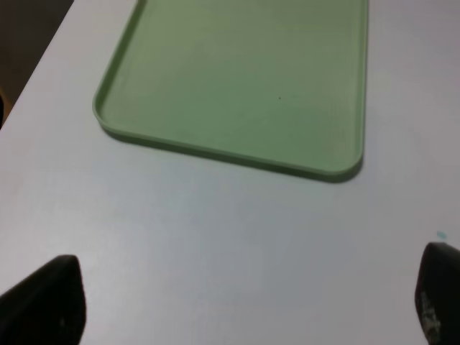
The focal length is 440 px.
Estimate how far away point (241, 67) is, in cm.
47.7
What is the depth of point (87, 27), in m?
0.494
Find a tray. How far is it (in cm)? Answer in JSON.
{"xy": [254, 83], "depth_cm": 46.8}
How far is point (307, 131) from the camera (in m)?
0.439
